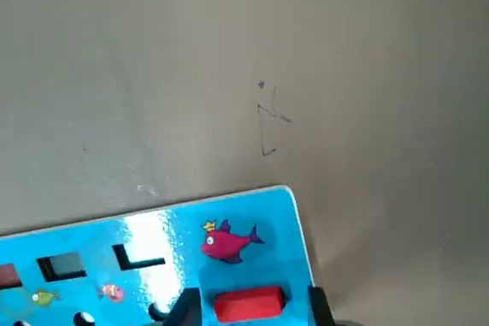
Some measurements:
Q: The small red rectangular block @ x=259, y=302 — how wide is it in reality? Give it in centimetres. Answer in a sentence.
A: The small red rectangular block @ x=259, y=302 is approximately 1.4 centimetres in width.
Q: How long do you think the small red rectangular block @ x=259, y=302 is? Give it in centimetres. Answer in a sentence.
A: Based on the photo, the length of the small red rectangular block @ x=259, y=302 is estimated at 3.3 centimetres.
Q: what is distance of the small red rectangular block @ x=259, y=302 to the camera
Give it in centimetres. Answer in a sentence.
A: The estimated depth of the small red rectangular block @ x=259, y=302 from the camera is 15.4 centimetres.
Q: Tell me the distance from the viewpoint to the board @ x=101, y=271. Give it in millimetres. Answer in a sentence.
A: The camera is separated from the board @ x=101, y=271 by 167 millimetres.
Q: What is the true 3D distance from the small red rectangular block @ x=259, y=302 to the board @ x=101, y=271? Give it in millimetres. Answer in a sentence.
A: The actual distance between the small red rectangular block @ x=259, y=302 and the board @ x=101, y=271 is close to 83 millimetres.
